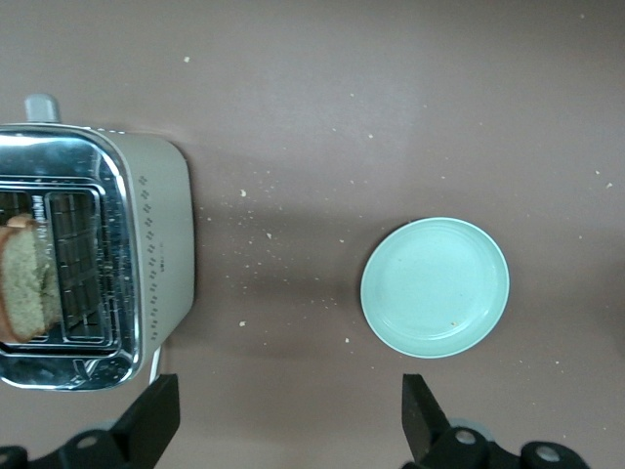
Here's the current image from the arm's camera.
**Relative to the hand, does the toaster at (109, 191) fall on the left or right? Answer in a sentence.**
To line up with the toaster at (109, 191), the gripper must shift left.

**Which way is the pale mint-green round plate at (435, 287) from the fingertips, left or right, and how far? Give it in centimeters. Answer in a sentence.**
Measured left/right from the fingertips, the pale mint-green round plate at (435, 287) sits 17.5 centimetres right.

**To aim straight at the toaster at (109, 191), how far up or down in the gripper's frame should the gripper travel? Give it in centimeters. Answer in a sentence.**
In the gripper's frame, the toaster at (109, 191) sits relative to its pointing line, up or down, at 8.9 centimetres up.

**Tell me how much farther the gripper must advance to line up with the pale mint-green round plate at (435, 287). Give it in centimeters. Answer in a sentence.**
Projected onto the approach axis, the distance from the fingertips to the pale mint-green round plate at (435, 287) comes to 35.9 centimetres.

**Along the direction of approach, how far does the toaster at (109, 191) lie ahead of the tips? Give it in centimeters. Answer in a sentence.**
The axial distance from the jaws to the toaster at (109, 191) is 16.1 centimetres.

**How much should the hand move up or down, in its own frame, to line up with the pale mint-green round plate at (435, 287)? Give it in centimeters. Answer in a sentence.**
The TCP, moving up or down in gripper coordinates to center on the pale mint-green round plate at (435, 287), needs to go 3.7 centimetres down.

